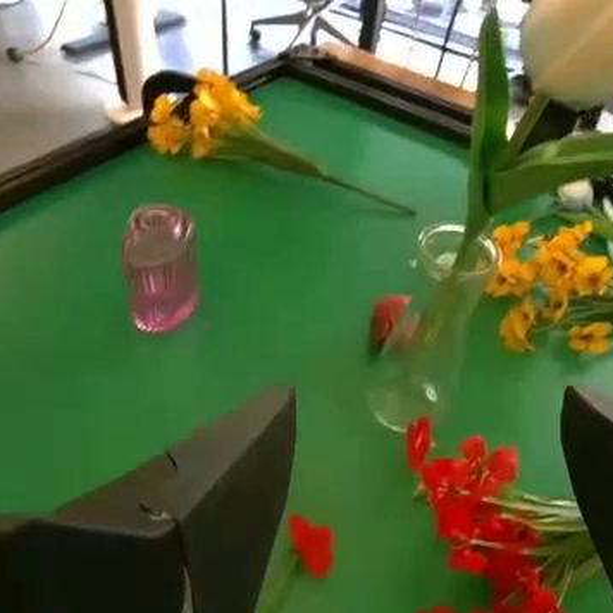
**Question:** Tell me the along-axis distance from the gripper's tips to the green leaf at column 588, row 155. Answer in mm.
**Answer:** 83

**Question:** How far are the tips of the gripper jaws from the red blossom at column 312, row 536? Answer in mm.
**Answer:** 225

**Question:** Is the fingertip distance to the pink ribbed vase shorter than 530 millimeters?
**Answer:** Yes.

**Question:** How far must the arm move sideways so the gripper is aligned with the green leaf at column 588, row 155? Answer in mm. Positive means right.
**Answer:** 60

